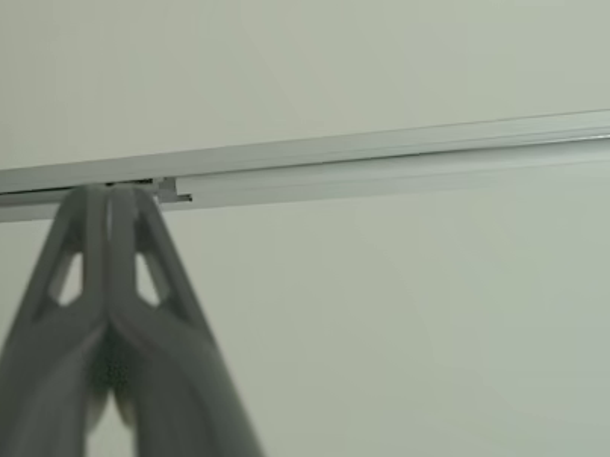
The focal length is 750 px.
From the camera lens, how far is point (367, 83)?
727mm

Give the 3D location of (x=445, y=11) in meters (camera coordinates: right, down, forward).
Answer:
(0.125, -0.198, 0.701)

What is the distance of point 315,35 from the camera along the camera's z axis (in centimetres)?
69.4

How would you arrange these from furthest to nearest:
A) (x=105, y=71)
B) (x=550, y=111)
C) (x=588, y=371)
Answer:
(x=588, y=371) → (x=550, y=111) → (x=105, y=71)

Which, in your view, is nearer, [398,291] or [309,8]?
[309,8]

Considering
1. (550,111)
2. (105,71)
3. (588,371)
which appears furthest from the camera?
(588,371)

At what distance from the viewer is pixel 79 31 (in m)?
0.651

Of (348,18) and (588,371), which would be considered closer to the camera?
(348,18)

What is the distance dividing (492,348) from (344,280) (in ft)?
0.616

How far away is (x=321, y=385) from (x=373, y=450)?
0.379 ft

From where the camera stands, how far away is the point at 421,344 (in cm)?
89.3

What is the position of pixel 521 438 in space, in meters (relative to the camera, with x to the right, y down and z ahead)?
(0.241, 0.238, 0.960)

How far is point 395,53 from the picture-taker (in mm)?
716

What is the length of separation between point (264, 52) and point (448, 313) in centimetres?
36.6

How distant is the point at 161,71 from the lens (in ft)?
2.250

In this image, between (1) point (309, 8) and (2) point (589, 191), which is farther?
(2) point (589, 191)

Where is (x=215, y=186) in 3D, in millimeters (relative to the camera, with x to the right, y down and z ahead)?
(-90, -43, 763)

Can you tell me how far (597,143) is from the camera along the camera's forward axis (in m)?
0.799

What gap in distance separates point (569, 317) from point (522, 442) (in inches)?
6.76

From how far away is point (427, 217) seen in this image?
2.694 feet

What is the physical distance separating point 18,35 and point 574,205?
58.2 centimetres

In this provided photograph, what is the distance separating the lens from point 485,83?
747 mm

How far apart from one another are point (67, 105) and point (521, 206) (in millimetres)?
473
